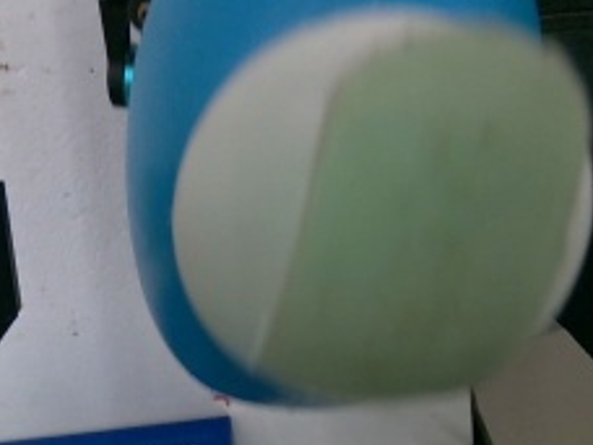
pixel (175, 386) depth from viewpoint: 32.8 centimetres
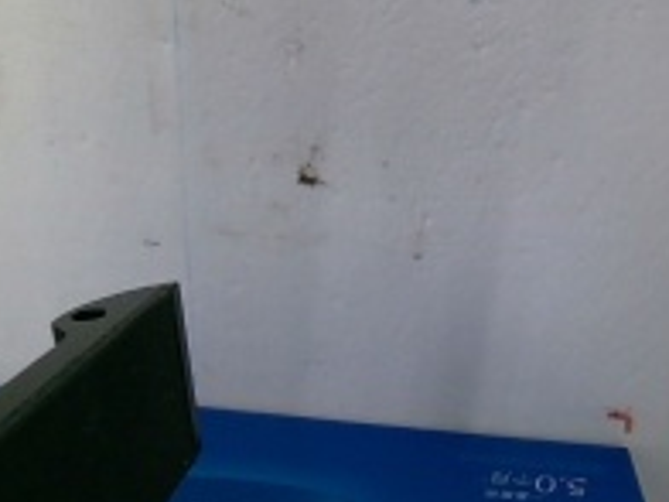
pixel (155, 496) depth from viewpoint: 9.3 centimetres
